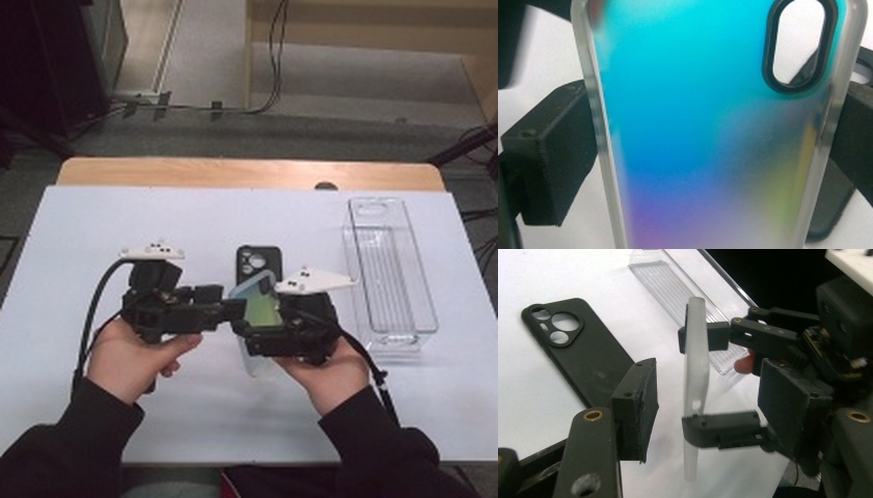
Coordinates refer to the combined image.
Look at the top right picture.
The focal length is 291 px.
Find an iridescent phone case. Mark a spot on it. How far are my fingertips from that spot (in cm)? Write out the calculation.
Where the fingertips would meet: at (711, 117), depth ≈ 11.2 cm
Iridescent phone case: at (707, 134), depth ≈ 8.1 cm
Ahead = object depth − fingertip depth = 8.1 − 11.2 = -3.1 cm
Right of the fingertips ≈ -0.4 cm
Down from the fingertips ≈ 0.3 cm
Distance = √(ahead² + right² + down²) = √((-3.1)² + (-0.4)² + 0.3²) = 3.1 cm
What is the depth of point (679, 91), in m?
0.076
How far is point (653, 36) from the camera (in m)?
0.072
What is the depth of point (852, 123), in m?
0.080
